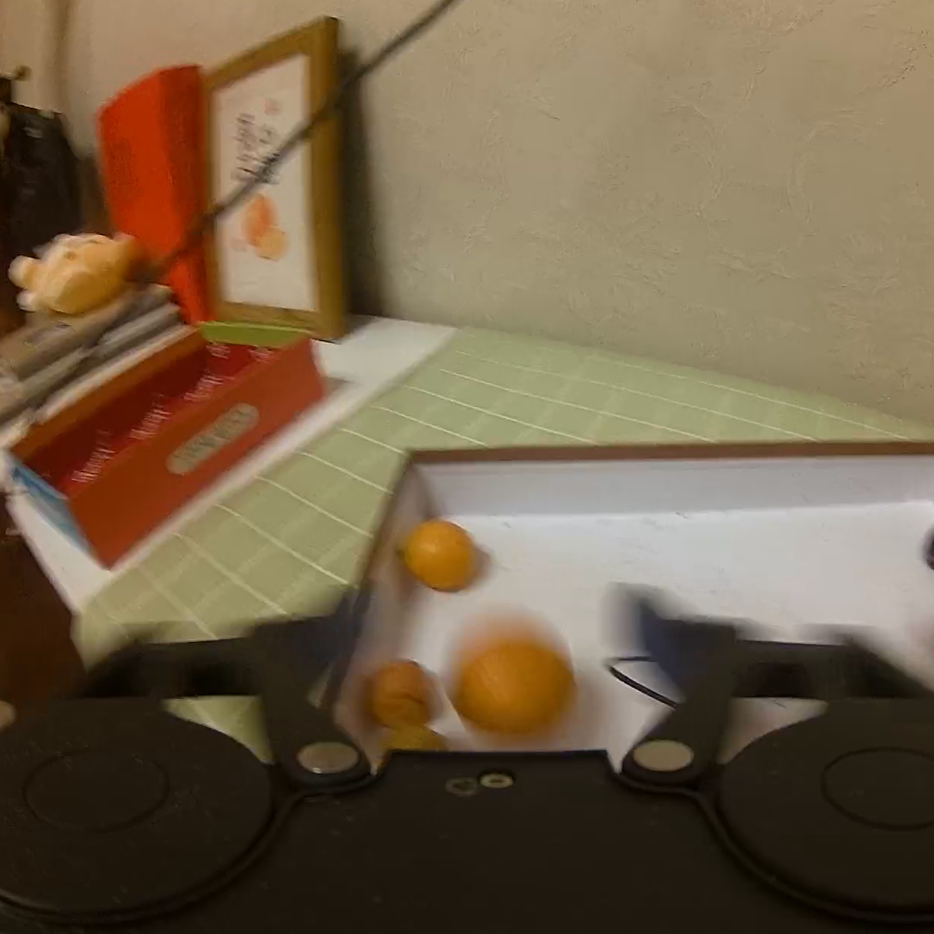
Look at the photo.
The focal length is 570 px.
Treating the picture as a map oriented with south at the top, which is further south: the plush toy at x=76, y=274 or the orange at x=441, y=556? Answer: the plush toy
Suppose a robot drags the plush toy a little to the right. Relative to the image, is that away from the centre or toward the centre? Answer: toward the centre
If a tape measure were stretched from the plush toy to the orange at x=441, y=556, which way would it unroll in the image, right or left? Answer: right
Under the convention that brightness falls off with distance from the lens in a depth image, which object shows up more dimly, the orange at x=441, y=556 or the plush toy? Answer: the plush toy
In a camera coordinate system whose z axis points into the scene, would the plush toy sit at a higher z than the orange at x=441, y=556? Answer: yes
